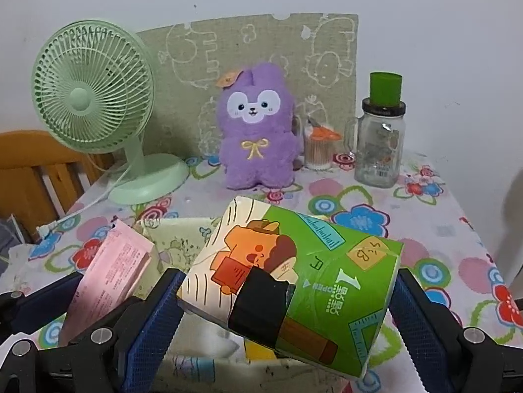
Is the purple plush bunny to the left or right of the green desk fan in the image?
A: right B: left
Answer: A
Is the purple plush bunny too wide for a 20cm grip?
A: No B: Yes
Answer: A
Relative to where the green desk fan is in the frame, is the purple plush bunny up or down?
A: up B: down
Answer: B
